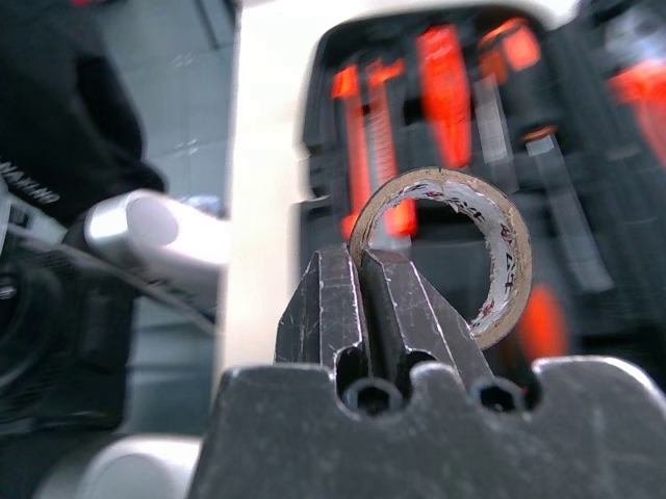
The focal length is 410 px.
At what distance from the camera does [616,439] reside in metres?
0.045

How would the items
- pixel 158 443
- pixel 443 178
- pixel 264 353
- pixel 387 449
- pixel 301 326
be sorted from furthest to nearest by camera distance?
1. pixel 158 443
2. pixel 264 353
3. pixel 443 178
4. pixel 301 326
5. pixel 387 449

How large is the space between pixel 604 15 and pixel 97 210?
0.457 meters

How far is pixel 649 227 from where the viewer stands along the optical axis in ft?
0.551

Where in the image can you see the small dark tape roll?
(509, 260)

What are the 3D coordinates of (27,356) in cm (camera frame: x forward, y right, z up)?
(31.3, -23.4, -8.4)

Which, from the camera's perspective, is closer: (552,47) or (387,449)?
(387,449)

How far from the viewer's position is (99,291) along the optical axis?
1.258ft

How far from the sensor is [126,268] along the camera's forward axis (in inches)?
16.67

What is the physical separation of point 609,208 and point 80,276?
15.72 inches

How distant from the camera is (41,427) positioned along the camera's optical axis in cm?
31.1

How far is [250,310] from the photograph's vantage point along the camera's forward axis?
0.205m

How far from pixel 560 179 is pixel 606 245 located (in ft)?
0.121

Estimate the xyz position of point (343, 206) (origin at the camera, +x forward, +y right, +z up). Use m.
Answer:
(0.208, 0.008, 0.021)

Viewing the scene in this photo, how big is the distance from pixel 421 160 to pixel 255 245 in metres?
0.098

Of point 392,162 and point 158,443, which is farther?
point 158,443

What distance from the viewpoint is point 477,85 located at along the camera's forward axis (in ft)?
0.763

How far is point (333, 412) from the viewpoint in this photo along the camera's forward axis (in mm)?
49
